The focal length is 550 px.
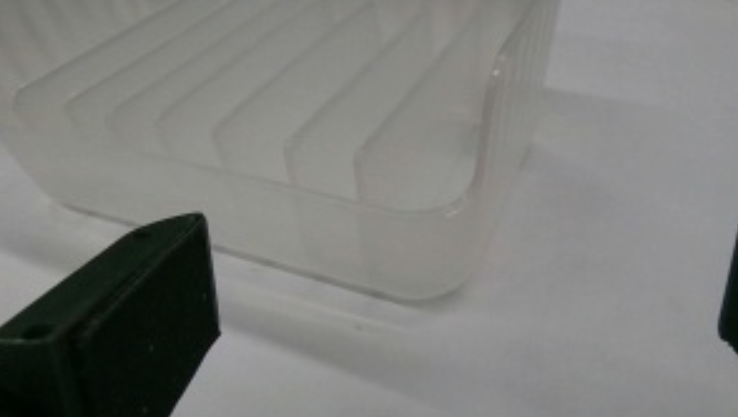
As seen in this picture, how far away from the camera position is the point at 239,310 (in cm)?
21.2

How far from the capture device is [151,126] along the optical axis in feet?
0.711

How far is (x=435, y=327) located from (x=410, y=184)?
0.185 feet

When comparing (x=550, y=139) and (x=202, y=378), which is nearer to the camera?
(x=202, y=378)

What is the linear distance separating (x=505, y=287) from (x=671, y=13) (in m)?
0.278

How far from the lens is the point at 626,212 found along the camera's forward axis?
8.83 inches

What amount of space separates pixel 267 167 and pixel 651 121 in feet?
0.639

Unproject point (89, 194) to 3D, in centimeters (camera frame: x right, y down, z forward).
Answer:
(-12.0, -0.6, 24.7)

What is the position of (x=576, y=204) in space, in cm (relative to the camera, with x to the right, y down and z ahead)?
(9.1, -0.2, 23.2)

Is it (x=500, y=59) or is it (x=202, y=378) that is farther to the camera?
(x=202, y=378)

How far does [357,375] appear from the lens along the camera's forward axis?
0.602 ft

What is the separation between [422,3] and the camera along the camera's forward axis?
0.258m

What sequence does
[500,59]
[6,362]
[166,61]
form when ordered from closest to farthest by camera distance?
[6,362] → [500,59] → [166,61]

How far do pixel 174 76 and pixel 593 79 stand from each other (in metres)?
0.226

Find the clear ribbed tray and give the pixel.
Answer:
(264, 89)

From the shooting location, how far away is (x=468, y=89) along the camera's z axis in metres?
0.256

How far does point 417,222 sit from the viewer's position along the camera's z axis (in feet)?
0.536

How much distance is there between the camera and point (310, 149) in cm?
18.5
